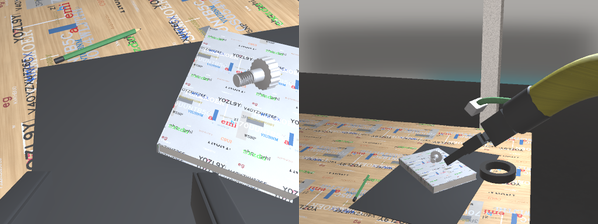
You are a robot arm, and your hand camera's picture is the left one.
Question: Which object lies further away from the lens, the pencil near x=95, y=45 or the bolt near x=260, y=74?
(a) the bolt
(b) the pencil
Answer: b

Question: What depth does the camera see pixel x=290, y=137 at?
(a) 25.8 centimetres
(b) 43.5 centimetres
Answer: a

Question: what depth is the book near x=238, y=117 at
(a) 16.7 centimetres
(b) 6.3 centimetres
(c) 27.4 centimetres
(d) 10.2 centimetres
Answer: c

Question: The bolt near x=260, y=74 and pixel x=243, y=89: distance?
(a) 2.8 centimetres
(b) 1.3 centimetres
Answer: a

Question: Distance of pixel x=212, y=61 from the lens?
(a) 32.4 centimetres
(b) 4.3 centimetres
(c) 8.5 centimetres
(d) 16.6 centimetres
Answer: a

